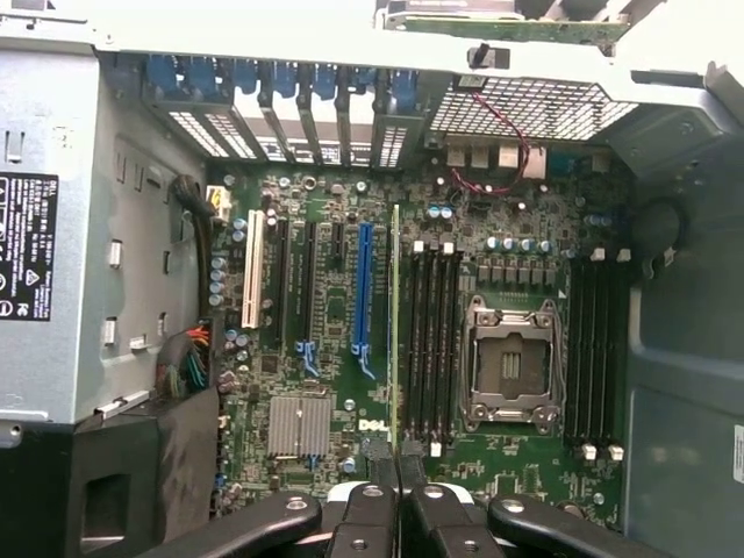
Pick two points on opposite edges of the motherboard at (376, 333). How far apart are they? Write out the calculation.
Actual size: about 30.2 cm
Edges: (225, 329), (621, 340)
Size in the image = sqrt((621 - 225)^2 + (340 - 329)^2) = 396 px
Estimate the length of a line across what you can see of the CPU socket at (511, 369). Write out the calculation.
Actual size: about 8.3 cm
Edges: (510, 421), (513, 311)
Size in the image = sqrt((513 - 510)^2 + (421 - 311)^2) = 110 px
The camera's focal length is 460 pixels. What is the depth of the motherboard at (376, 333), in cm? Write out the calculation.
Depth = focal length * actual size / size in the image = 460 * 30.2 / 396 = 35.1 cm
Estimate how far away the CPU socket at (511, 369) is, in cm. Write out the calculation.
Depth = focal length * actual size / size in the image = 460 * 8.3 / 110 = 34.7 cm
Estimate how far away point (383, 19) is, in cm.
32.3
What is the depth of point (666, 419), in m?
0.307
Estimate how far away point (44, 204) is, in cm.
19.9
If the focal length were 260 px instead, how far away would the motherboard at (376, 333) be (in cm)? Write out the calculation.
Depth = focal length * actual size / size in the image = 260 * 30.2 / 396 = 19.8 cm
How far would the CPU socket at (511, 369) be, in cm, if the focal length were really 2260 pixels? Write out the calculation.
Depth = focal length * actual size / size in the image = 2260 * 8.3 / 110 = 170.5 cm
